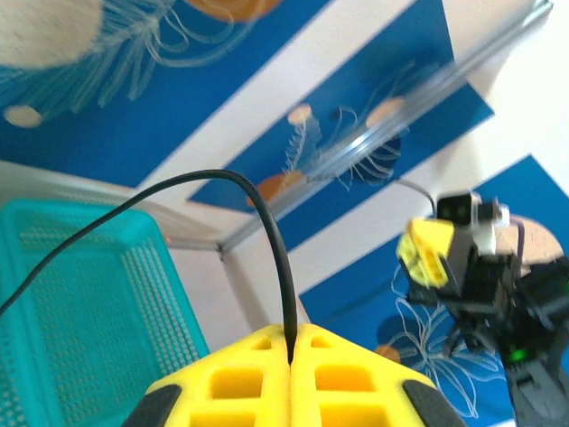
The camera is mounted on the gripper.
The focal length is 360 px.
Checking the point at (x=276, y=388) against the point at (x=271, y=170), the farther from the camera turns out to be the point at (x=271, y=170).
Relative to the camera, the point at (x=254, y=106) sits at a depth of sixty-two centimetres.
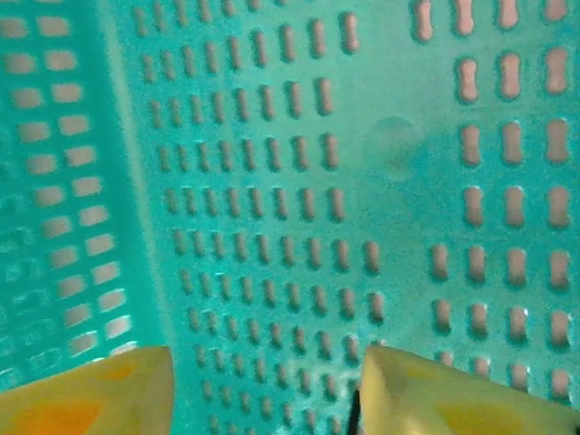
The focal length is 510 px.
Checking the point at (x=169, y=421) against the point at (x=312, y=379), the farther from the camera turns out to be the point at (x=312, y=379).
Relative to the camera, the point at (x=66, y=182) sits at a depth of sixteen centimetres.
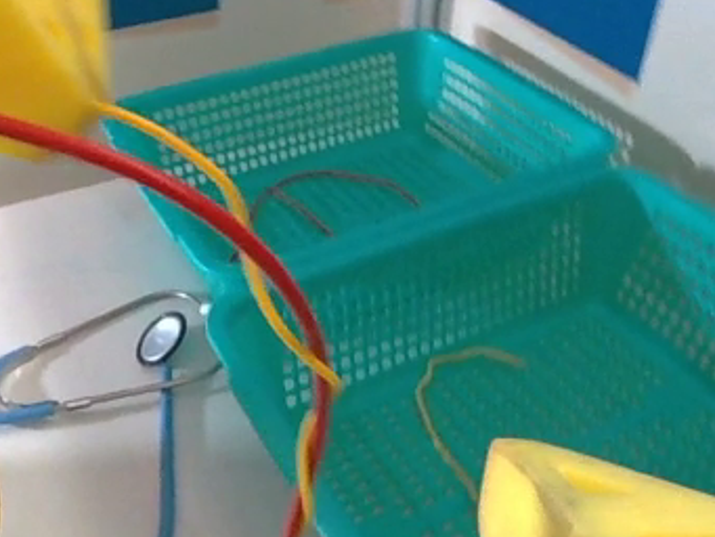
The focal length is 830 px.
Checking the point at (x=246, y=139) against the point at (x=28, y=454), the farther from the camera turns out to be the point at (x=246, y=139).
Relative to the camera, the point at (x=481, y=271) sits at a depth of sixty centimetres.
